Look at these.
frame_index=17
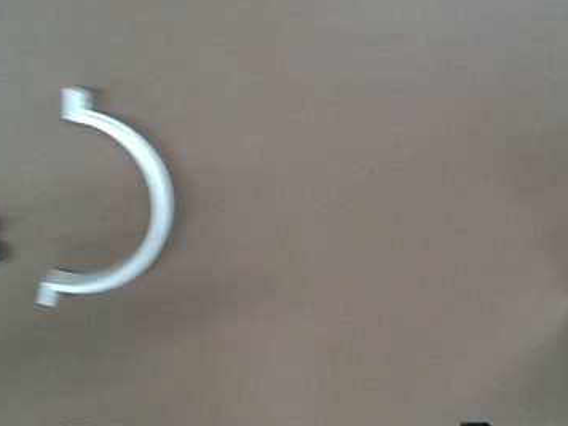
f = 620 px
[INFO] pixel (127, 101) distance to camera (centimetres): 52.9
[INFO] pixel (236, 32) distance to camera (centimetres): 51.5
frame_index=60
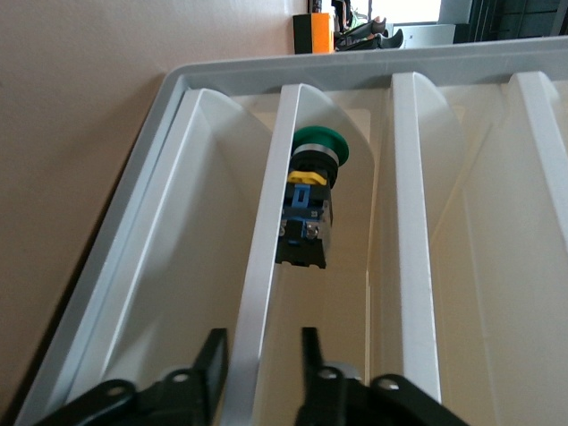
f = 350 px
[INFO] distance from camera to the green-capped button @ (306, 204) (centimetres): 18.1
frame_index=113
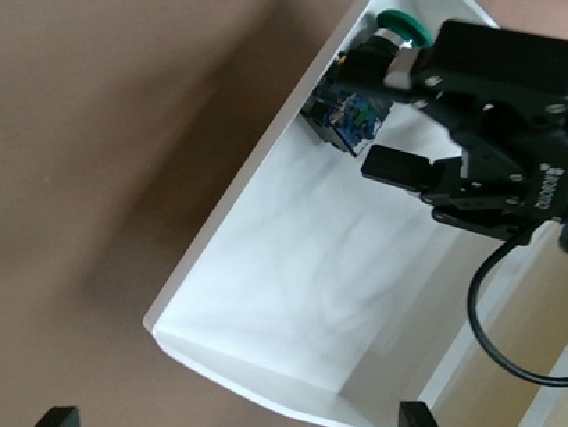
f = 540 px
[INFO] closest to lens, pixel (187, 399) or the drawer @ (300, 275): drawer @ (300, 275)
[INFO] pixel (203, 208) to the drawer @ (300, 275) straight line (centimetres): 8.5
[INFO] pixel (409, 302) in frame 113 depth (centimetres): 45.3
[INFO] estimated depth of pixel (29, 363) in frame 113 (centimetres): 34.2
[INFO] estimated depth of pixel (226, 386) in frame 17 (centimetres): 61.0
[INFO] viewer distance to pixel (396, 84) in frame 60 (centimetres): 20.0
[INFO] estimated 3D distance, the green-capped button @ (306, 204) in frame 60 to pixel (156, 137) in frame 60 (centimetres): 10.1
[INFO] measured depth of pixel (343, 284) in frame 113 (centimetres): 41.5
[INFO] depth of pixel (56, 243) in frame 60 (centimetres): 15.3
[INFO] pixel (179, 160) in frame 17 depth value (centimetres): 54.5
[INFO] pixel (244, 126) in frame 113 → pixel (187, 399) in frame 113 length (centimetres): 24.4
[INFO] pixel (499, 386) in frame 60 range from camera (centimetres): 20.0
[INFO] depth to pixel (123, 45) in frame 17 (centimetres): 51.6
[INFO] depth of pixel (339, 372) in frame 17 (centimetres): 60.9
